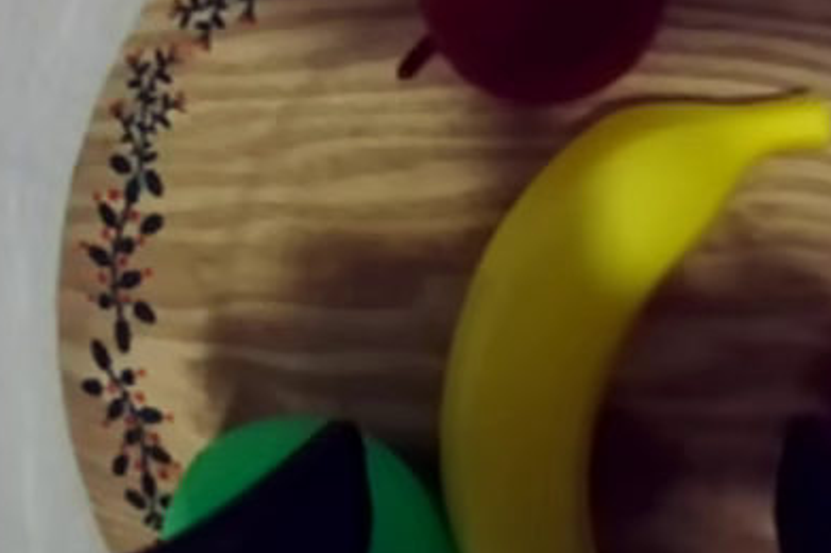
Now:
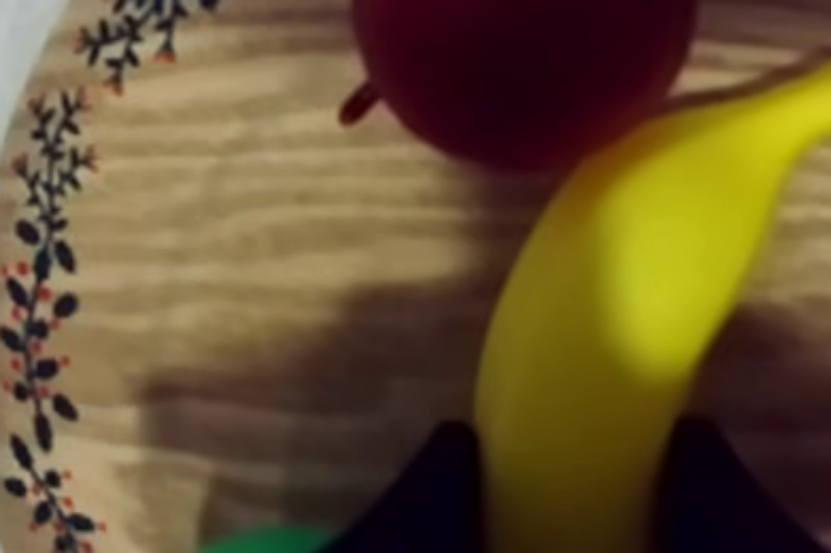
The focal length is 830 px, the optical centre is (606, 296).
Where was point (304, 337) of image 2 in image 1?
[355, 243]
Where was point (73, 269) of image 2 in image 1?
[160, 193]
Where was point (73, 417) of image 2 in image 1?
[151, 320]
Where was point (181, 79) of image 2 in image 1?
[259, 38]
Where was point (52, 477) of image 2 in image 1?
[127, 375]
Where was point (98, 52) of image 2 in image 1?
[189, 16]
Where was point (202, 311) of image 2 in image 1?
[271, 225]
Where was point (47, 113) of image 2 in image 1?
[143, 66]
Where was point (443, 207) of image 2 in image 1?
[470, 136]
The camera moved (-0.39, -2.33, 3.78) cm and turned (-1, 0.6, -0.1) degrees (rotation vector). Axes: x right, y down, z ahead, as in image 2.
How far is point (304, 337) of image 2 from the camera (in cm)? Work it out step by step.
In image 1: (355, 243)
Lens distortion: too large to triangulate
Estimated depth ≈ 14.6 cm
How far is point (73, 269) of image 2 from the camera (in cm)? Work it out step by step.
In image 1: (160, 193)
Lens distortion: too large to triangulate
Estimated depth ≈ 14.3 cm
